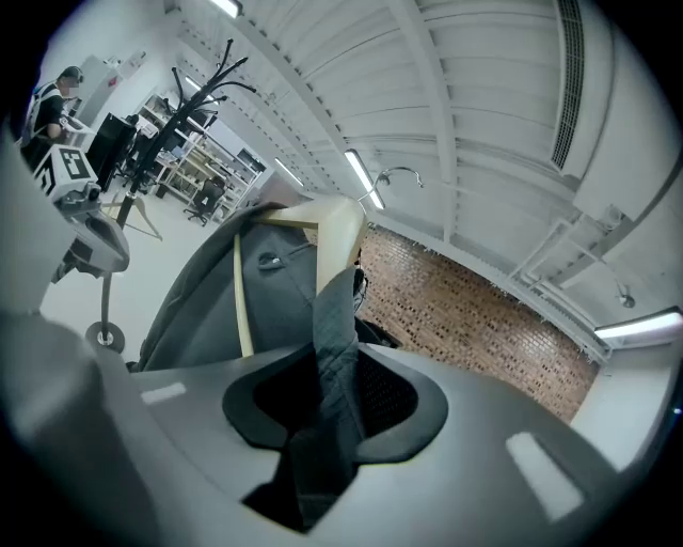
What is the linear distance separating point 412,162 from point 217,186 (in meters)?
3.79

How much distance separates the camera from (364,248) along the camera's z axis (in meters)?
3.23

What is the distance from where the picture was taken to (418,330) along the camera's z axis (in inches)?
86.02

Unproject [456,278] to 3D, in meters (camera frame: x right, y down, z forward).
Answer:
(1.773, 0.170, 2.159)

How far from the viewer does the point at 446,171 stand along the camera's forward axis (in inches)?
52.40

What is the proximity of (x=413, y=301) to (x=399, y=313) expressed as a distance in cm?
28.8

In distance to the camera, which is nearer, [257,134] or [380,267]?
[380,267]

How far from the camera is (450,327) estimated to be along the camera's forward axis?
196.4 centimetres

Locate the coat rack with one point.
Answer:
(207, 89)

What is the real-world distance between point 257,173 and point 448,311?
5.73m

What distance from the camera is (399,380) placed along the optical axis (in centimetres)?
7.0

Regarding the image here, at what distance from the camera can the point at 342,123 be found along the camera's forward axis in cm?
184.2

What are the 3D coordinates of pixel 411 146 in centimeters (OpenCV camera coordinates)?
(83.1, -141.3, 154.3)

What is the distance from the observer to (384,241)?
304.5 centimetres

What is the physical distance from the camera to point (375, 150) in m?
1.99

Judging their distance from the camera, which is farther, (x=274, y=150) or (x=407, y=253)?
(x=274, y=150)

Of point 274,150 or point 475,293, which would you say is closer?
point 475,293

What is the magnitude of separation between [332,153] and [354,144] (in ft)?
2.49
